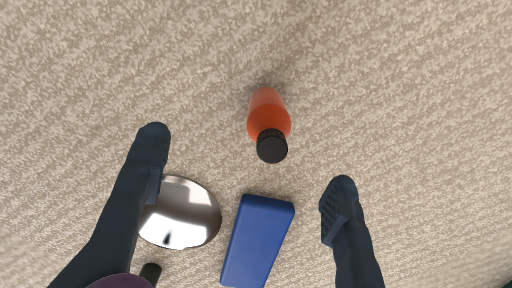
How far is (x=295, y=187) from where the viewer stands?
13.50 inches

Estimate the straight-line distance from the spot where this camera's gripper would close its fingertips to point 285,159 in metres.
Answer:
0.192

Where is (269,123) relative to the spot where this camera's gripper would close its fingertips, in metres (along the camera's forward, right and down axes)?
(0.042, 0.015, -0.032)

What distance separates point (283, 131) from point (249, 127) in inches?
1.29

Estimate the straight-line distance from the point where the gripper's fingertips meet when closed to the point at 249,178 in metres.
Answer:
0.205

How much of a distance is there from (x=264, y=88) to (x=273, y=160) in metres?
0.128

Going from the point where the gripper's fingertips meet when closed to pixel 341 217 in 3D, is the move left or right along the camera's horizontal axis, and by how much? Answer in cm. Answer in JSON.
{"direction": "right", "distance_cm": 4.5}

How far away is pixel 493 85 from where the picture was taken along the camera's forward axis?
27.2 cm

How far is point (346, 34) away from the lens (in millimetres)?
247

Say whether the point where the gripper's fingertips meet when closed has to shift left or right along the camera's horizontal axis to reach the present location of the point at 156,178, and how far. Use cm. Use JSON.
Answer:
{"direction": "left", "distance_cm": 4.1}

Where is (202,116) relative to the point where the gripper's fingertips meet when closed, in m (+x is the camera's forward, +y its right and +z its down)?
(0.157, -0.071, -0.053)

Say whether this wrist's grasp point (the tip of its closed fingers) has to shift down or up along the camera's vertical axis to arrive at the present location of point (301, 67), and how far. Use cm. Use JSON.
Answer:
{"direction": "up", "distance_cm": 11.1}

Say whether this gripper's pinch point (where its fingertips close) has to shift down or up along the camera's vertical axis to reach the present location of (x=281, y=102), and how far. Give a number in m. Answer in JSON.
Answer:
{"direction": "up", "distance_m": 0.058}

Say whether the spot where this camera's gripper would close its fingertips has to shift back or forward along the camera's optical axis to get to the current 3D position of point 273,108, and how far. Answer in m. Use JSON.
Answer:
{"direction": "forward", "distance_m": 0.054}

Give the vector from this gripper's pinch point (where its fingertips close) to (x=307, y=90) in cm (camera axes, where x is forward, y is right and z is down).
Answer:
(14.1, 7.1, -8.5)

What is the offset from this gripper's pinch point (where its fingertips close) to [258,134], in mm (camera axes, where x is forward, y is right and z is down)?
(45, 5, -23)

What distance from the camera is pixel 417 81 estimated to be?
0.886ft

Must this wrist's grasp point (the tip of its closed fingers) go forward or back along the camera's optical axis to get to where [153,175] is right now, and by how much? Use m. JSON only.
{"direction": "back", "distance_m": 0.044}

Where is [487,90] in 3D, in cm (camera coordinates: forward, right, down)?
(27.5, 30.2, -7.0)

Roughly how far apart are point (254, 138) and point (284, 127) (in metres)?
0.029
